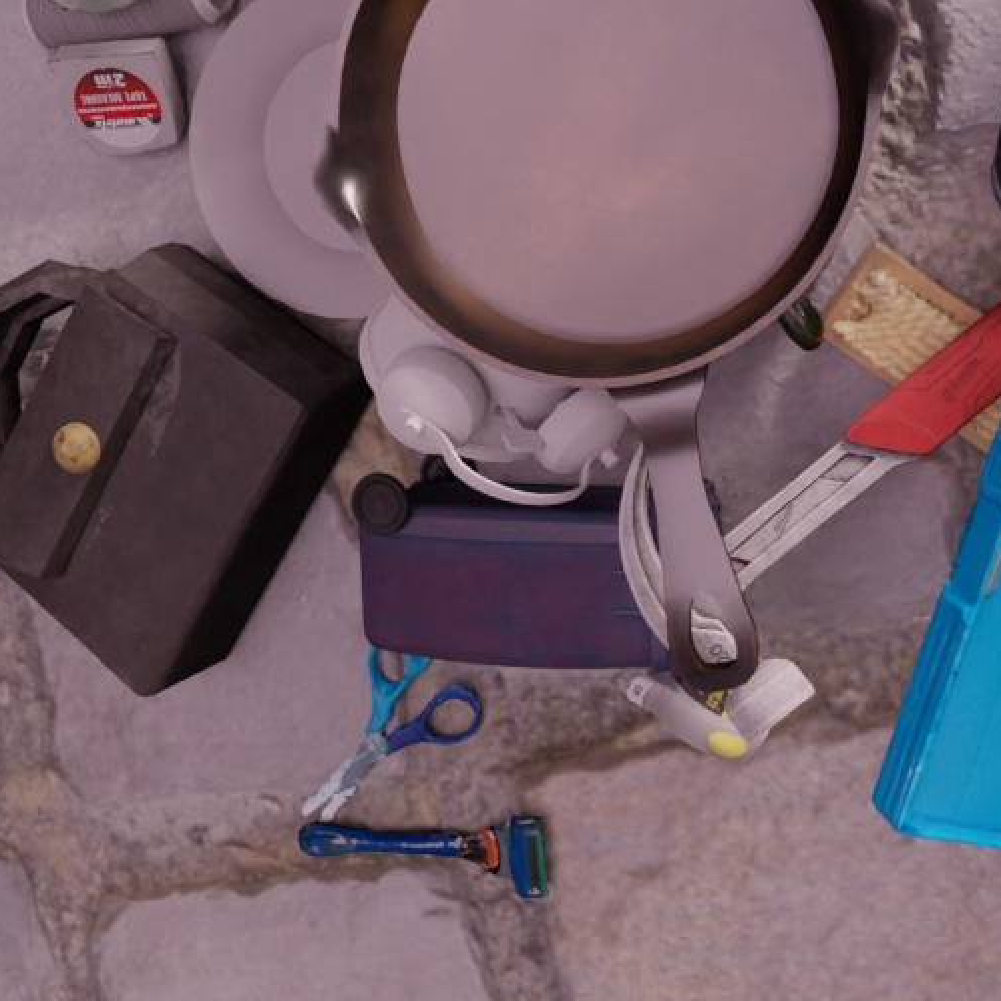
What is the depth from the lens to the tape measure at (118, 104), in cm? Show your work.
Edge pixels: (62, 92), (182, 92)
Real span parallel to the image plane ≈ 6.2 cm
Span in the image = 182 − 62 = 120 px
Focal length ≈ 1830 px
Distance from the camera = focal length × real span / span in the image = 1830 × 6.2 / 120 = 94.5 cm
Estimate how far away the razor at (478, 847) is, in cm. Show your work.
Edge pixels: (299, 847), (546, 847)
Real span parallel to the image plane ≈ 12.8 cm
Span in the image = 546 − 299 = 247 px
Distance from the camera = focal length × real span / span in the image = 1830 × 12.8 / 247 = 94.8 cm
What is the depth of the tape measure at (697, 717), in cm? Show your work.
Edge pixels: (625, 685), (749, 755)
Real span parallel to the image plane ≈ 6.6 cm
Span in the image = √((749 − 625)² + (755 − 685)²) = 142 px
Distance from the camera = focal length × real span / span in the image = 1830 × 6.6 / 142 = 85.1 cm
